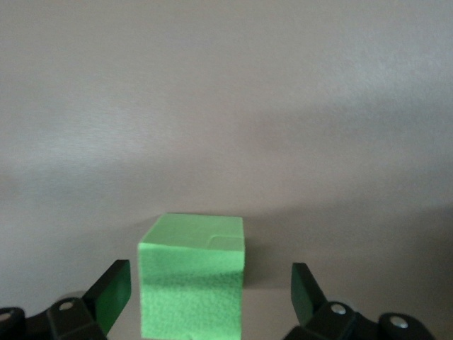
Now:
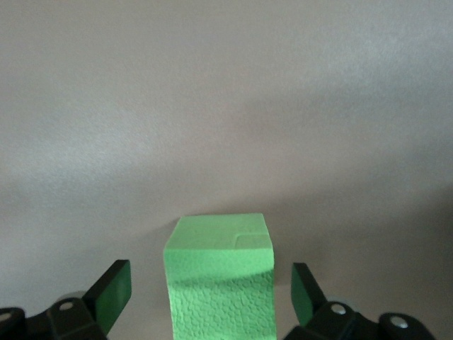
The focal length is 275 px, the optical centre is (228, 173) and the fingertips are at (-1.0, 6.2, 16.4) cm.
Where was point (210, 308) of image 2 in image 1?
[179, 304]
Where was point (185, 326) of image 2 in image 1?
[154, 320]
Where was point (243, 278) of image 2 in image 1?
[213, 278]
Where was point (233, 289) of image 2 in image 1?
[203, 287]
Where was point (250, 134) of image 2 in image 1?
[238, 143]
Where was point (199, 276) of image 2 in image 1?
[171, 272]
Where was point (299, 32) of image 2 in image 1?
[293, 50]
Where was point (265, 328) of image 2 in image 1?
[230, 328]
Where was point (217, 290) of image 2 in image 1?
[187, 287]
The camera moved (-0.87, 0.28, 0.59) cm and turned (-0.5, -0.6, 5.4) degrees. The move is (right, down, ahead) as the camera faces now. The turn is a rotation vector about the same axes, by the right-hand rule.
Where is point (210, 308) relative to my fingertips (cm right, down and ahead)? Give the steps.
Match in image 1: (179, 304)
Lens distortion: small
Corrected for the turn = (179, 304) rotated by (0.5, 0.6, -5.4) degrees = (195, 305)
Parallax in x = 195 − 210 = -15 px
Pixels from centre = 195 − 228 = -33 px
Depth = (focal length × move right − pixels from centre × move ahead) ÷ parallax = (275 × (-0.87) − (-33) × 0.59) ÷ (-15) = (-239.25 − (-19.47)) ÷ (-15) = -219.78 ÷ (-15) = 14.7 cm
Right of the camera = (x − centre x) × depth ÷ focal length = (210 − 228) × 14.7 ÷ 275 = -1.0 cm
Down from the camera = (y − centre y) × depth ÷ focal length = (308 − 173) × 14.7 ÷ 275 = 7.2 cm
From the fingertips = (right, down, depth) − fingertips = (-1.0, 7.2, 14.7) − (-1.0, 6.2, 16.4) = (0.0, 1.0, -1.7) cm
Between the fingers? yes
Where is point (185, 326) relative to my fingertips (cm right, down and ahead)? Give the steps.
Match in image 1: (154, 320)
Lens distortion: small, but the shift is too small to rely on once the turn is undone
Depth by eye ≈ 15.3 cm
Right of the camera = (x − centre x) × depth ÷ focal length = (185 − 228) × 15.3 ÷ 275 = -2.4 cm
Down from the camera = (y − centre y) × depth ÷ focal length = (326 − 173) × 15.3 ÷ 275 = 8.5 cm
From the fingertips = (right, down, depth) − fingertips = (-2.4, 8.5, 15.3) − (-1.0, 6.2, 16.4) = (-1.4, 2.3, -1.1) cm
Between the fingers? no
